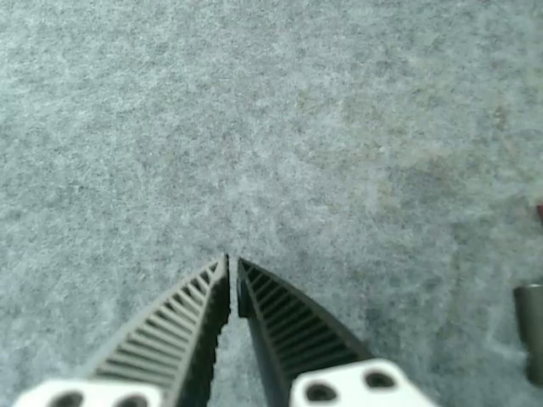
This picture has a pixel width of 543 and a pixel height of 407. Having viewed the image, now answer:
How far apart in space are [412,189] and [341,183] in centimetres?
3.1

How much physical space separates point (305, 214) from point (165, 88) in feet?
0.32

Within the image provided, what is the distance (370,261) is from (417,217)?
28mm

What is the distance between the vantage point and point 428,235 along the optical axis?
0.16 m

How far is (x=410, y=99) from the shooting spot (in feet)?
0.59

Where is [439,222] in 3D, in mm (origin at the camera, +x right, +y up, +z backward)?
(71, -7, -161)

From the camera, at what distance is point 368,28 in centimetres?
19.5

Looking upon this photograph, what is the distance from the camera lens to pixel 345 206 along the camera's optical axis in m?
0.17

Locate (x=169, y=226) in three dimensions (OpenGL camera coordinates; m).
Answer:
(-0.046, -0.010, -0.171)

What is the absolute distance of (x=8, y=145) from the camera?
192 mm

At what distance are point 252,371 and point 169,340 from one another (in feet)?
0.24

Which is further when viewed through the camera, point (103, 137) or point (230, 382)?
point (103, 137)

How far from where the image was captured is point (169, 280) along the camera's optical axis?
0.16m

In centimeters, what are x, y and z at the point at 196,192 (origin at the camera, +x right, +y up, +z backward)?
(-3.4, 0.6, -17.5)

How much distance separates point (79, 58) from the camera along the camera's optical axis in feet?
0.68

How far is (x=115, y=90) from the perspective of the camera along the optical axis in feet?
0.65

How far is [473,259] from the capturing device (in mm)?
155

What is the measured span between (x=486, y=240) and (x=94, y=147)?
18.1 centimetres

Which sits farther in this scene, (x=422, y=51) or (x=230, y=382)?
(x=422, y=51)

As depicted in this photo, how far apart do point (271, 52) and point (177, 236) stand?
104 mm
